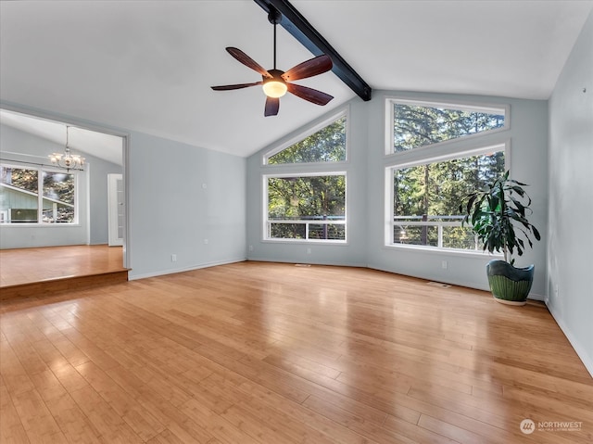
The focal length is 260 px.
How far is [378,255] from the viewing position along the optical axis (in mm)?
5191

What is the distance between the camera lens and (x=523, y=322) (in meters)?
2.67

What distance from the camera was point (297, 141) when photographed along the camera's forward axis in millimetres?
6086

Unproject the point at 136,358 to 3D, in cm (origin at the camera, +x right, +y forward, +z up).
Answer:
(-121, 199, -103)

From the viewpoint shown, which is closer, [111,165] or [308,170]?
[308,170]

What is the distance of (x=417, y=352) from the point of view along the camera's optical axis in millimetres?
2051

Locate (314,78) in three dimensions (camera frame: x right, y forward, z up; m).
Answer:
(0.30, 4.41, 2.40)

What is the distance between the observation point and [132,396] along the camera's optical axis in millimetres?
1560

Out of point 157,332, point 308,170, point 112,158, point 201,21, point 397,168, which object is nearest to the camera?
point 157,332

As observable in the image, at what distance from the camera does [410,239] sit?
190 inches

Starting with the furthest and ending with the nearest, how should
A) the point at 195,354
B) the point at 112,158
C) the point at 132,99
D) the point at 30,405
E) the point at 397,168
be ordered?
1. the point at 112,158
2. the point at 397,168
3. the point at 132,99
4. the point at 195,354
5. the point at 30,405

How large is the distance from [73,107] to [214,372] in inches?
162

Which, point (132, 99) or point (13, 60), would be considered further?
point (132, 99)

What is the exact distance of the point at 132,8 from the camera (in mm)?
2613

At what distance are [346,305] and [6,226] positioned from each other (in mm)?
9210

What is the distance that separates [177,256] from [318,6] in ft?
14.8

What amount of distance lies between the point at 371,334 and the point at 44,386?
7.78ft

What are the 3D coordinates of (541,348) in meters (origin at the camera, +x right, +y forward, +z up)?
(1.99, 2.14, -1.02)

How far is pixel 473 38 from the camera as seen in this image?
2547 mm

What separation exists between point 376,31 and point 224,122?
2.99 m

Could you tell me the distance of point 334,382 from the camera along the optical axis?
168 cm

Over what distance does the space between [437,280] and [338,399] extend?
344 centimetres
